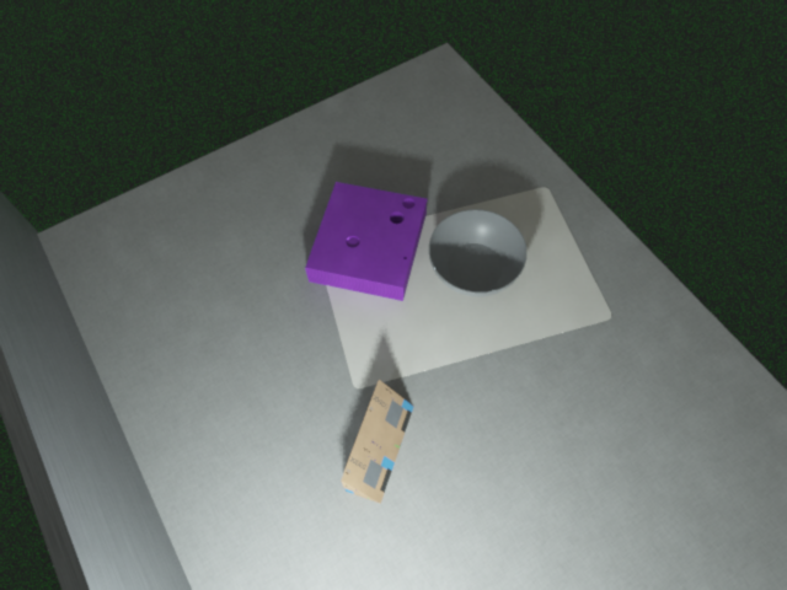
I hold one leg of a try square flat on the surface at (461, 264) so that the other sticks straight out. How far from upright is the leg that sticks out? 0 deg
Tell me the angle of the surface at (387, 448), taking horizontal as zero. 54 deg
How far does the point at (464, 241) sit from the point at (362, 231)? 17.1 centimetres
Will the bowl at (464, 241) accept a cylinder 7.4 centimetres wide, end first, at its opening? yep
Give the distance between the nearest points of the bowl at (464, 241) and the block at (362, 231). 2.3 centimetres
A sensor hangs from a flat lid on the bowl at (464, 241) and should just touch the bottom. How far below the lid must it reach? 5.0 centimetres
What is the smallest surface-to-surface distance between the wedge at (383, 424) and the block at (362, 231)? 16.0 centimetres
